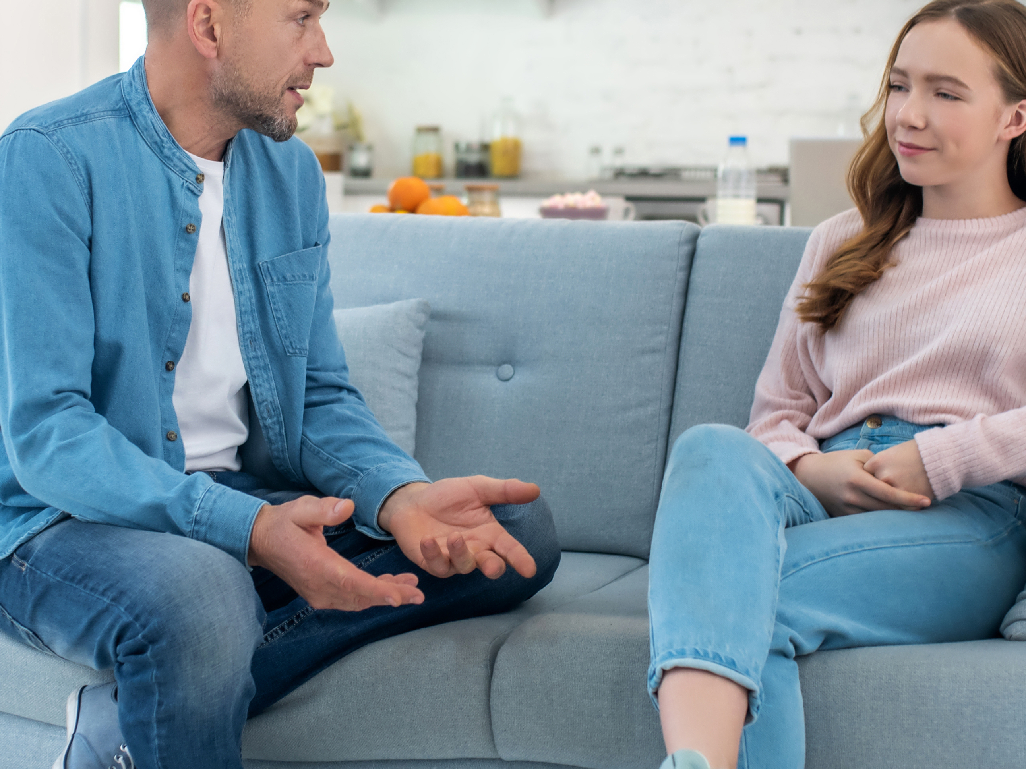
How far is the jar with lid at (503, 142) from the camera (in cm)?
647.7
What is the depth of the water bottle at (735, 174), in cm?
374.2
